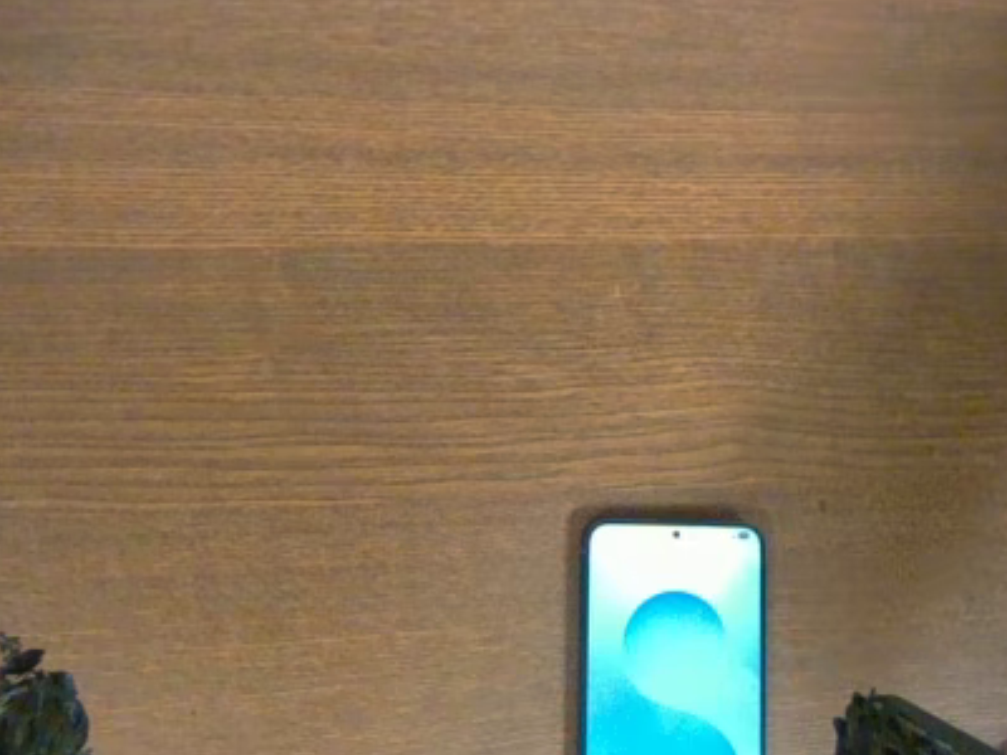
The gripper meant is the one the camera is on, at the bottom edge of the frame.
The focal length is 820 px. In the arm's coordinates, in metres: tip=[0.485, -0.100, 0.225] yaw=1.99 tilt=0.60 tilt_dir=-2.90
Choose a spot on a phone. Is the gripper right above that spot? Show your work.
Phone: pixel (673, 572)
Going straight down, the gripper lands at: (400, 608)
Error right in the picture ≈ 0.109 m
Error up in the picture ≈ 0.015 m
Picture right, in the arm's axes = (cos(yaw), sin(yaw)) = (cos(1.99), sin(1.99)) = (-0.407, 0.913)
Picture up, in the arm's axes = (-sin(yaw), cos(yaw)) = (-0.913, -0.407)
Move = error right × picture right + error up × picture up = 0.109 × (-0.407, 0.913) + 0.015 × (-0.913, -0.407) = (-0.058, 0.093) m
Goal = tip + move = (0.485, -0.100) + (-0.058, 0.093) = (0.427, -0.007) m
Length of the move = √((-0.058)² + 0.093²) = 0.110 m
Lined up (within 0.02 m)? 0.110 ≥ 0.02, so no
